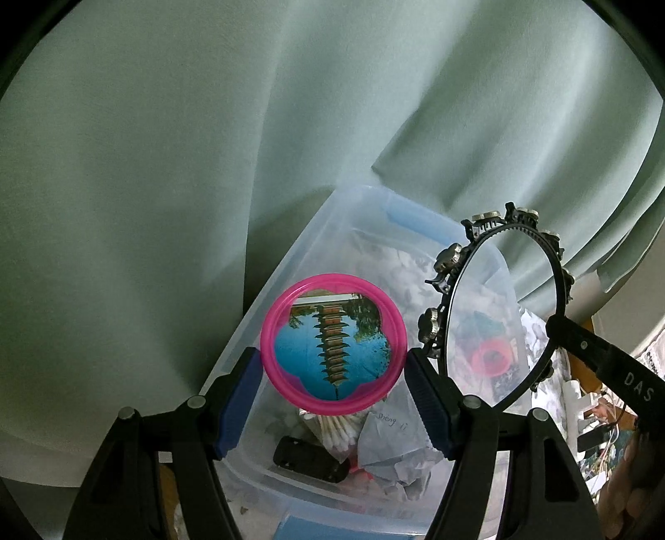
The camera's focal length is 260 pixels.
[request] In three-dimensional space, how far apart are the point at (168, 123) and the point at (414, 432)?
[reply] 0.269 m
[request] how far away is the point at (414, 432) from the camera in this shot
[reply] 0.163 m
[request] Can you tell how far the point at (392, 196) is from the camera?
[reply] 0.269 m
